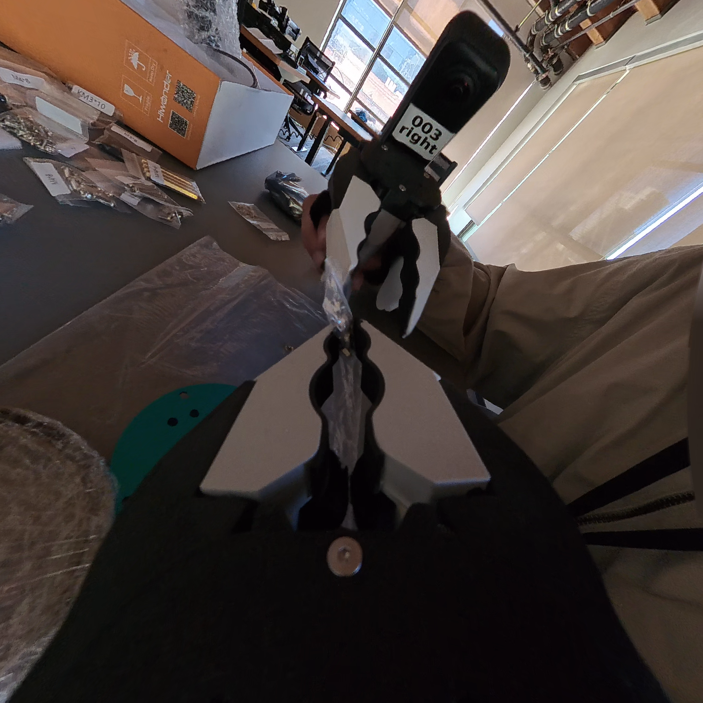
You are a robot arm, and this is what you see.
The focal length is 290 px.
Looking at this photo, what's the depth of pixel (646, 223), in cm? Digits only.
210.4
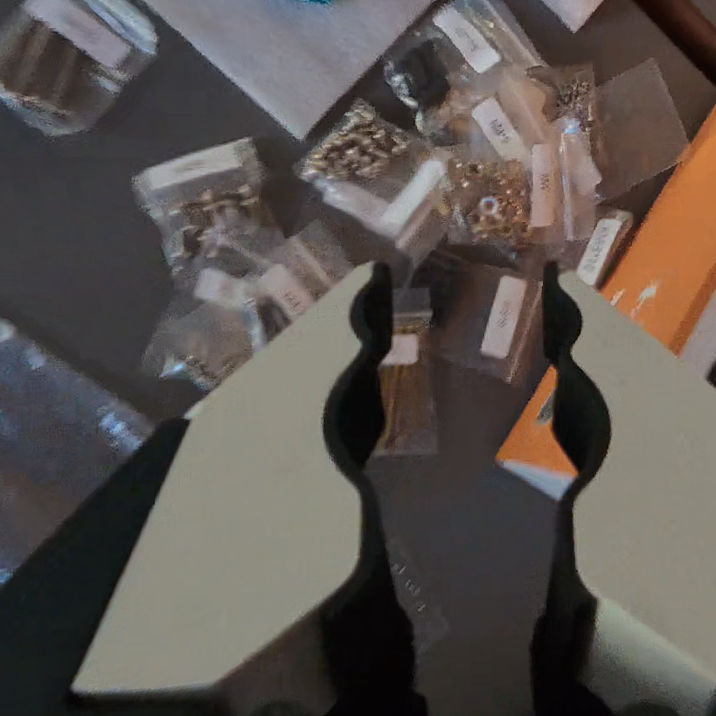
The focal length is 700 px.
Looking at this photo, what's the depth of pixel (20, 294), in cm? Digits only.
25.3
